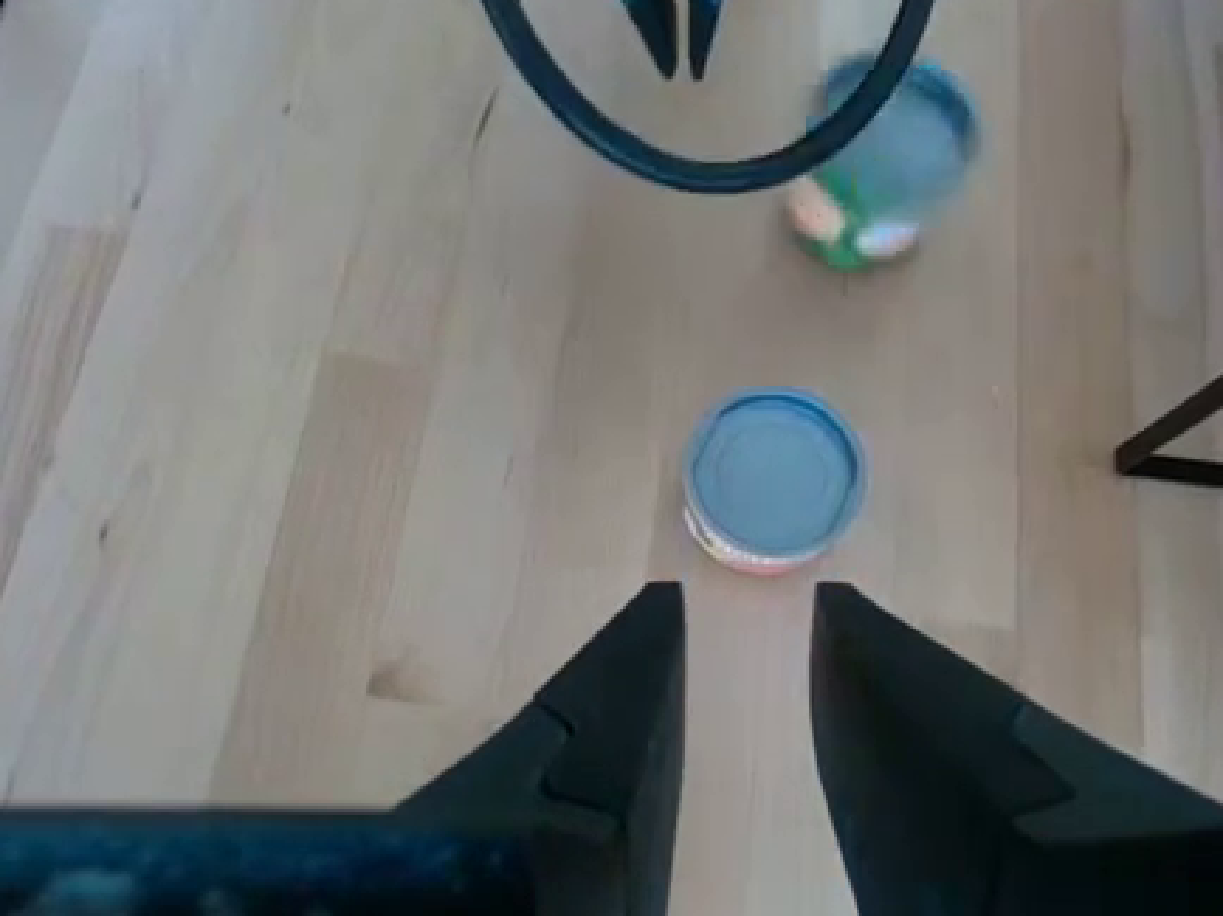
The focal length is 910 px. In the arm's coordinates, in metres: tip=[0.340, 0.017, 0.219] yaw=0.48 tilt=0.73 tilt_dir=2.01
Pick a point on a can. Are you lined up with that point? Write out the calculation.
Can: pixel (776, 483)
Where the gripper would land, going straight down: (646, 763)
Offset right in the picture ≈ 0.046 m
Offset up in the picture ≈ 0.095 m
Picture right, in the arm's axes = (cos(yaw), sin(yaw)) = (cos(0.48), sin(0.48)) = (0.887, 0.462)
Picture up, in the arm's axes = (-sin(yaw), cos(yaw)) = (-0.462, 0.887)
Move = offset right × picture right + offset up × picture up = 0.046 × (0.887, 0.462) + 0.095 × (-0.462, 0.887) = (-0.003, 0.106) m
Target = tip + move = (0.340, 0.017) + (-0.003, 0.106) = (0.337, 0.123) m
Distance to move = √((-0.003)² + 0.106²) = 0.106 m
Lined up (within 0.02 m)? 0.106 ≥ 0.02, so no
